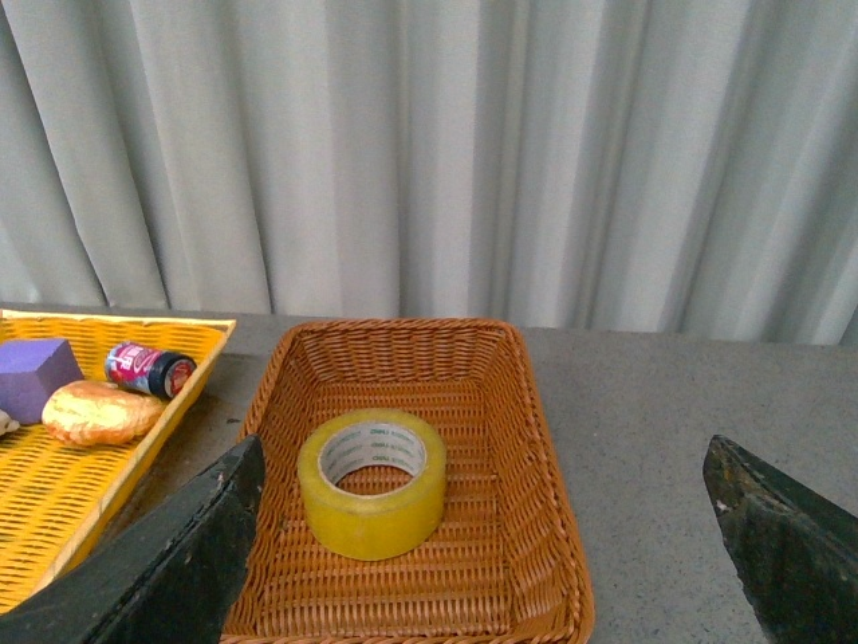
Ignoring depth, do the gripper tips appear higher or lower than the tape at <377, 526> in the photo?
Higher.
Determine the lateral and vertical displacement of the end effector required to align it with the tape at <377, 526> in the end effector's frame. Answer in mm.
left: 44, down: 226
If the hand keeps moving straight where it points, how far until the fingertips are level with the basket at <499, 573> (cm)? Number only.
16.3
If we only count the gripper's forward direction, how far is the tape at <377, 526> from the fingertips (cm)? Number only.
16.8
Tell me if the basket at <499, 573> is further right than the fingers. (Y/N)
Y.
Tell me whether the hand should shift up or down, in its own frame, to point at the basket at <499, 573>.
down
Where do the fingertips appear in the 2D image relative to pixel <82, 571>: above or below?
Above.
